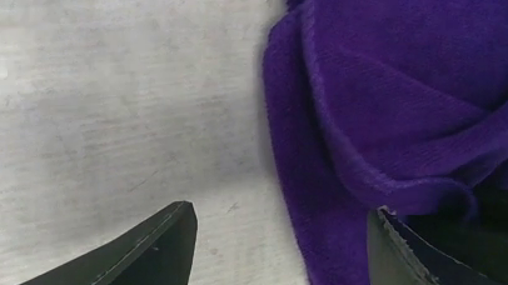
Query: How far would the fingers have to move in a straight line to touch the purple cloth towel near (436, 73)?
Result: 8 cm
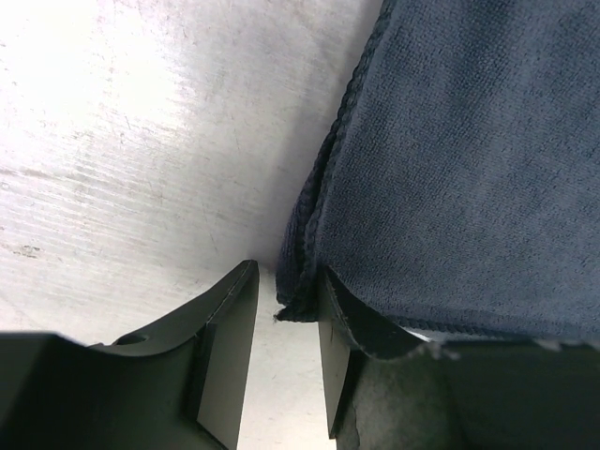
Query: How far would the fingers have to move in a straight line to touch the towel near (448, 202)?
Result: 7 cm
